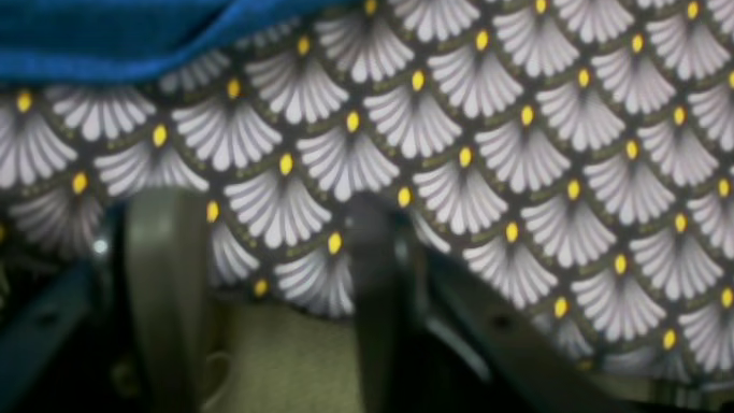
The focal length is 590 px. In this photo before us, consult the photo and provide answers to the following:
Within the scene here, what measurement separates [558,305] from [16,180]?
0.562 feet

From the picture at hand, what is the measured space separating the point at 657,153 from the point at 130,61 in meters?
0.18

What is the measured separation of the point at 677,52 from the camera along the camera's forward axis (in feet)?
0.78

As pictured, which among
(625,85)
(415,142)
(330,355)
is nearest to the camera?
(415,142)

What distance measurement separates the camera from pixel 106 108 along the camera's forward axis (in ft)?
0.56

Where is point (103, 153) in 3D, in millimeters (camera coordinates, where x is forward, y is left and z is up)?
(166, 77, 16)

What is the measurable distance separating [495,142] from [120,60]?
122 mm

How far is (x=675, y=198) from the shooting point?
221mm

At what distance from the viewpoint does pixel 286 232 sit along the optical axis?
0.583ft

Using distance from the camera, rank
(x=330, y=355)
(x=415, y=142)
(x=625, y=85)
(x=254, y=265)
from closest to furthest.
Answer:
(x=254, y=265) → (x=415, y=142) → (x=625, y=85) → (x=330, y=355)

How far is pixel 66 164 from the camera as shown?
0.16 metres

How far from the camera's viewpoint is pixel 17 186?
6.08 inches

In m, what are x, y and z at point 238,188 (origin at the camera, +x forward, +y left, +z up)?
(0.176, 0.039, 0.005)

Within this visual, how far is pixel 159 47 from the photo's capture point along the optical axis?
0.17 m

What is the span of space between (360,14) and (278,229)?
7.8cm

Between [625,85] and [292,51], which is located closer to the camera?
[292,51]

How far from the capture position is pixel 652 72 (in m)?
0.23

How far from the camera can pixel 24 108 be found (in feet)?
0.53

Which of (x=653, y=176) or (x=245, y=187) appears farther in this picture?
(x=653, y=176)

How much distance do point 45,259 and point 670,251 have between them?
0.666 ft

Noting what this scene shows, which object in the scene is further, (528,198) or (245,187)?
(528,198)

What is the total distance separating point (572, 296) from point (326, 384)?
767 mm

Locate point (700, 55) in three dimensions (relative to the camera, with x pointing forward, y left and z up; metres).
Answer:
(0.240, -0.117, 0.053)
